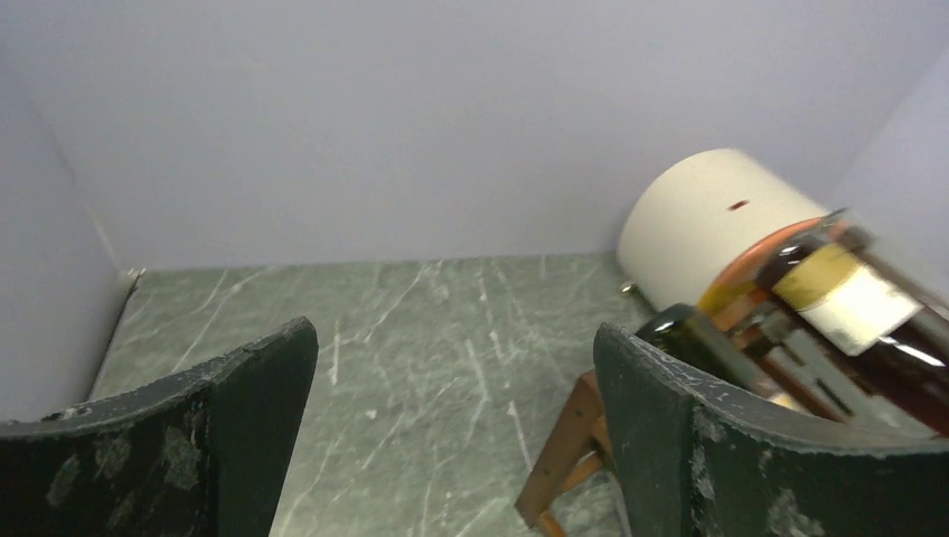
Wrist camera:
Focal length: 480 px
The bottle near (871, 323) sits 40.8 cm from the gripper's fingertips.
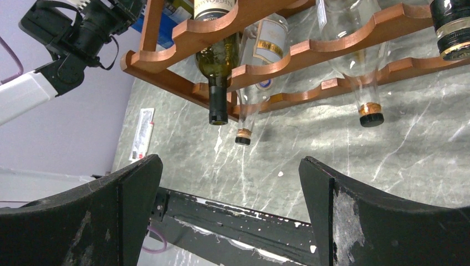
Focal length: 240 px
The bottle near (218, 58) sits 25.6 cm from the gripper's fingertips.
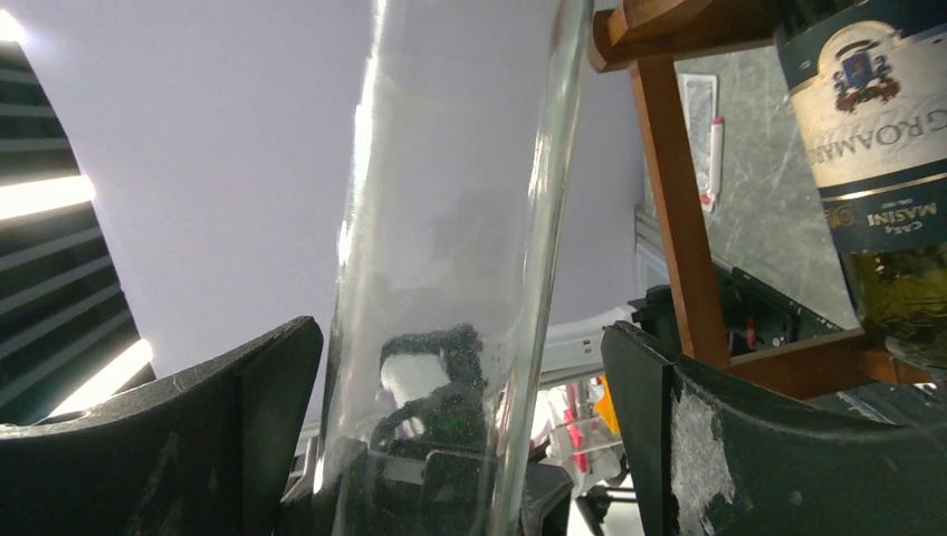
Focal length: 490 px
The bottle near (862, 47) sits 19.4 cm from the gripper's fingertips.
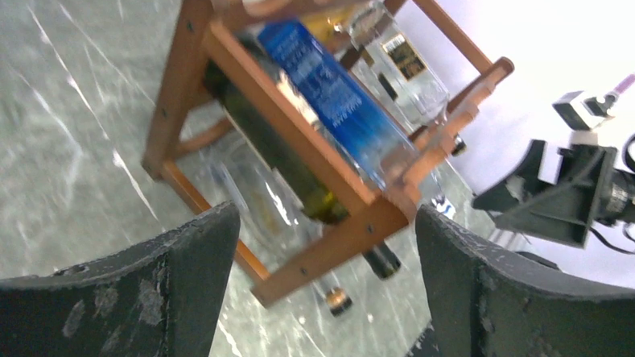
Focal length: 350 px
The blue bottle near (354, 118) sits 25.0 cm from the gripper's fingertips.
